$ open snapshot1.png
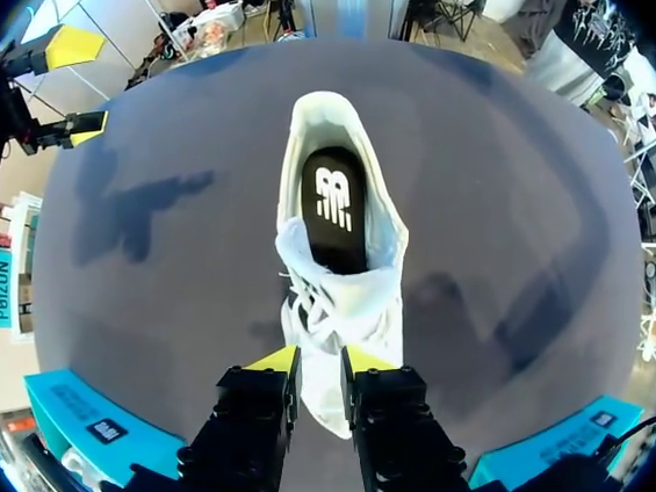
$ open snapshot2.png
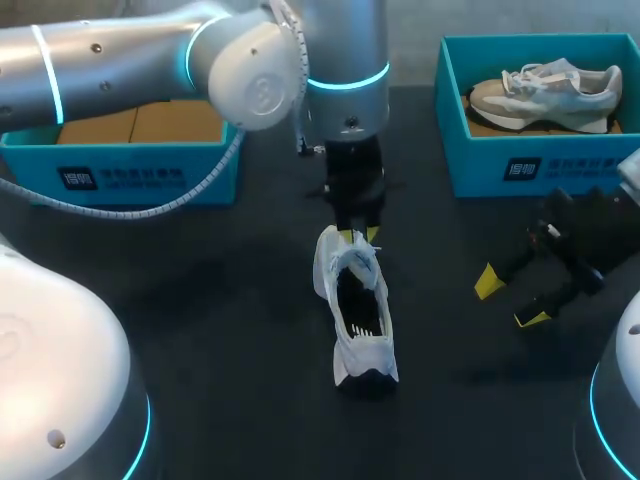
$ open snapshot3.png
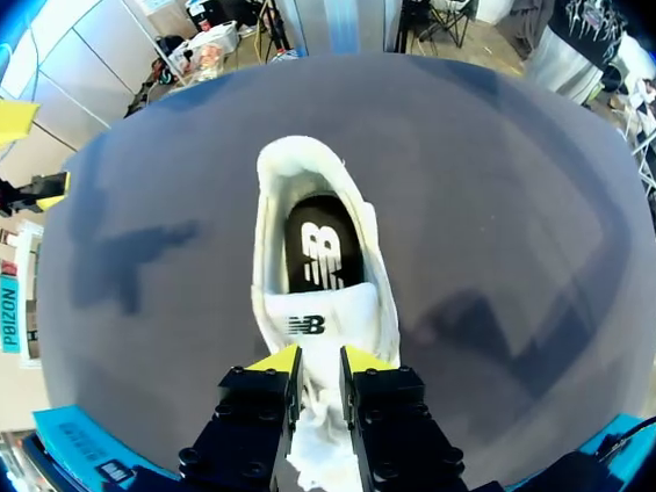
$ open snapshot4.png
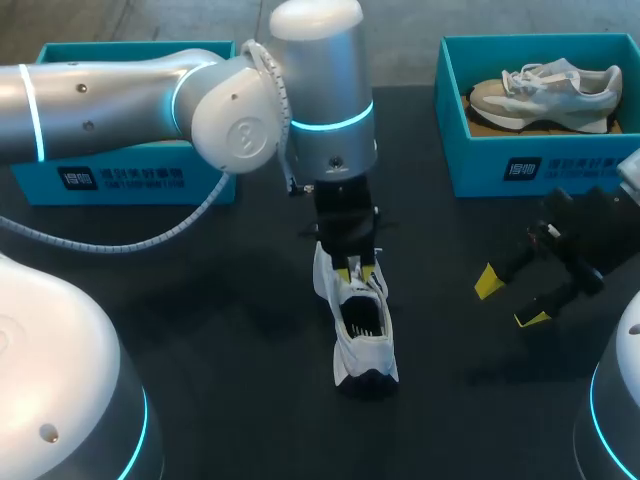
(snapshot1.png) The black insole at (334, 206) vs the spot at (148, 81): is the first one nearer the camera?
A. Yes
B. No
A
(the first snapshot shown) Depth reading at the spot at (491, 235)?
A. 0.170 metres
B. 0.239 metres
B
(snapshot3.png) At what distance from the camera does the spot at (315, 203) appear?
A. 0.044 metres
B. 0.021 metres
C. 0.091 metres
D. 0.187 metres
D
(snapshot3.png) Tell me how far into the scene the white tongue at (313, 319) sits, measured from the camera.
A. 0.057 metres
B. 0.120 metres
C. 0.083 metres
B
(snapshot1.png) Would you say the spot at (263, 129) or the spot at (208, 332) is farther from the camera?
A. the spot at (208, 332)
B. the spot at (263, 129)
B
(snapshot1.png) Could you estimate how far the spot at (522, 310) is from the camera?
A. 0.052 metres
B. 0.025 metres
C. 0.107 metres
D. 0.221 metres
D
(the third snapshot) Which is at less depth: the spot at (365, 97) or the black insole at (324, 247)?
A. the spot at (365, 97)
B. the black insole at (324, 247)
B
